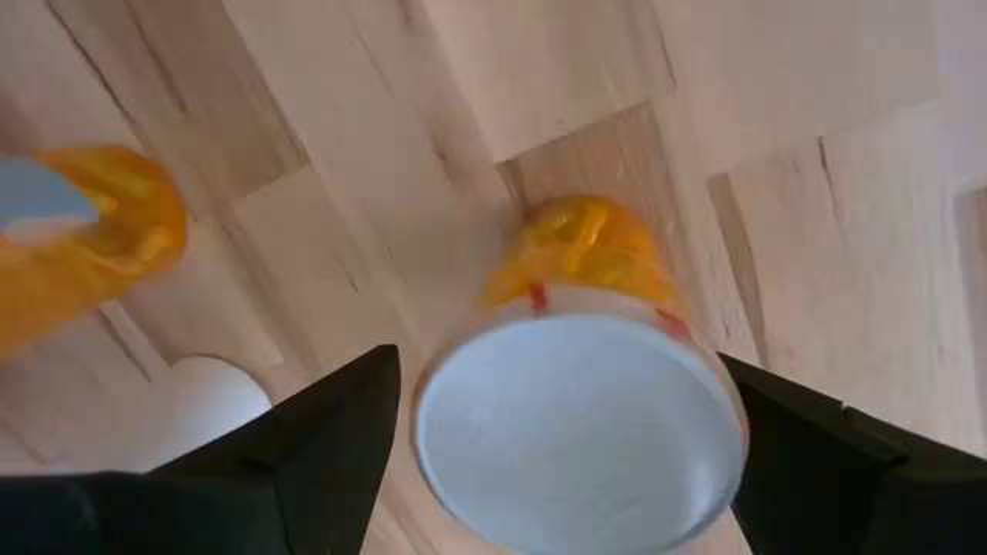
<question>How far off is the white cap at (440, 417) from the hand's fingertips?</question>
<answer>Roughly 45 mm.</answer>
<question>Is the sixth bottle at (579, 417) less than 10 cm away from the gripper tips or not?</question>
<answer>Yes.</answer>
